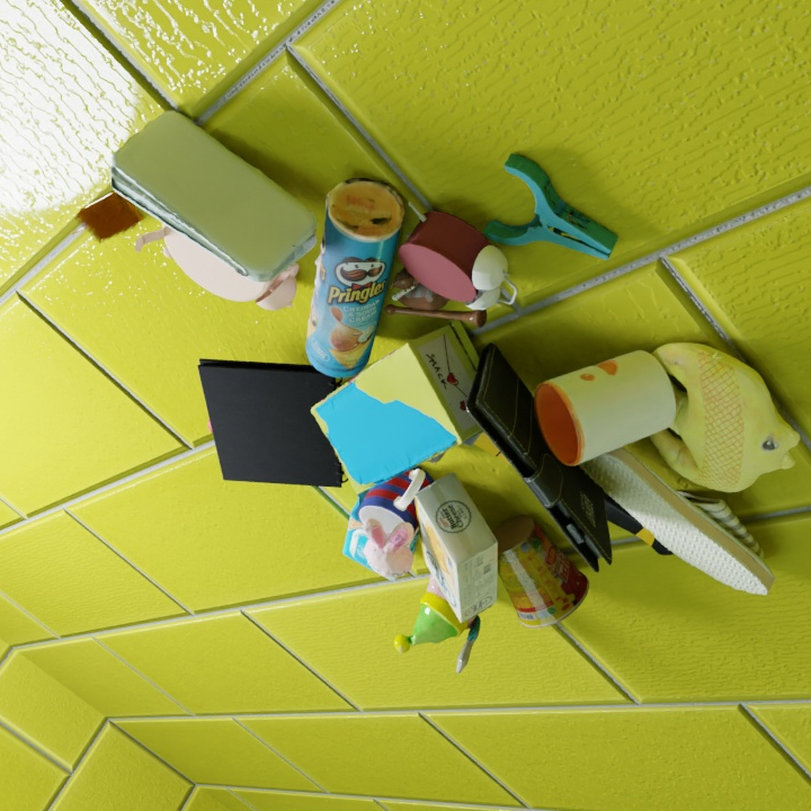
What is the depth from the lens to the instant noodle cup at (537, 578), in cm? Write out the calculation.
Opposite edges: (496, 528), (573, 612)
True size parallel to the image plane ≈ 14.0 cm
Size in pixels = √((573 − 496)² + (612 − 528)²) = 114 px
Focal length ≈ 1030 px
Distance from the camera = focal length × true size / size in pixels = 1030 × 14.0 / 114 = 126.5 cm
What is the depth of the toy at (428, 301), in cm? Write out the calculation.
Opposite edges: (384, 306), (486, 321)
True size parallel to the image plane ≈ 10.1 cm
Size in pixels = √((486 − 384)² + (321 − 306)²) = 103 px
Distance from the camera = focal length × true size / size in pixels = 1030 × 10.1 / 103 = 101.0 cm
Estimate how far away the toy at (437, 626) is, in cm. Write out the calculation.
Opposite edges: (437, 584), (398, 651)
True size parallel to the image plane ≈ 10.6 cm
Size in pixels = √((437 − 398)² + (651 − 584)²) = 78 px
Distance from the camera = focal length × true size / size in pixels = 1030 × 10.6 / 78 = 140.0 cm
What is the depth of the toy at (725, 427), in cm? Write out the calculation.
Opposite edges: (650, 437), (800, 437)
True size parallel to the image plane ≈ 14.0 cm
Size in pixels = 800 − 650 = 150 px
Distance from the camera = focal length × true size / size in pixels = 1030 × 14.0 / 150 = 96.1 cm
